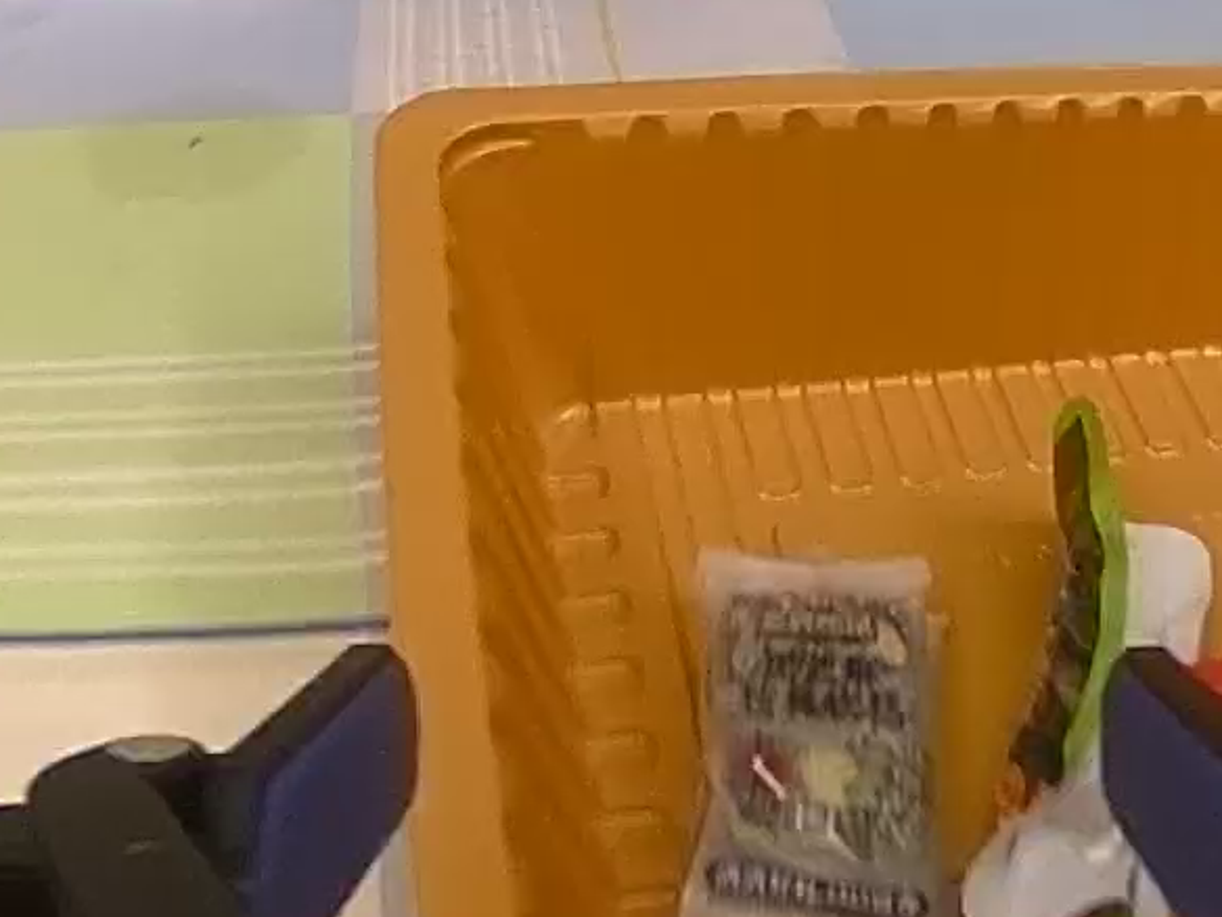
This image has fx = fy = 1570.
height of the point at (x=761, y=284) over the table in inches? It's 1 inch up.
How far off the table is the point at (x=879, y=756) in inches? It's 1 inch up.
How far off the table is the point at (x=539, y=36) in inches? It's 0 inches up.
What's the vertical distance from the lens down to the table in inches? It's 9 inches up.
